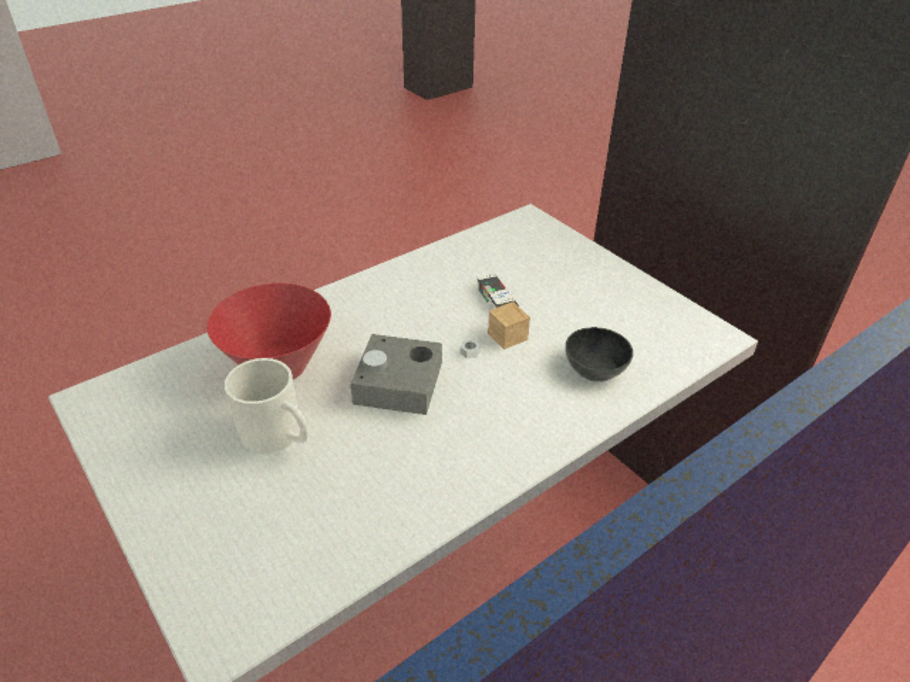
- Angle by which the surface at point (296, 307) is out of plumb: 27 deg
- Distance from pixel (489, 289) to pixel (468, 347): 13 cm
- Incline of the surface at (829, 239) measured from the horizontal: 90 deg
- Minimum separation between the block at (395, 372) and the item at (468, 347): 3 cm
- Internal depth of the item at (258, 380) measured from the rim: 9 cm
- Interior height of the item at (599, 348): 3 cm
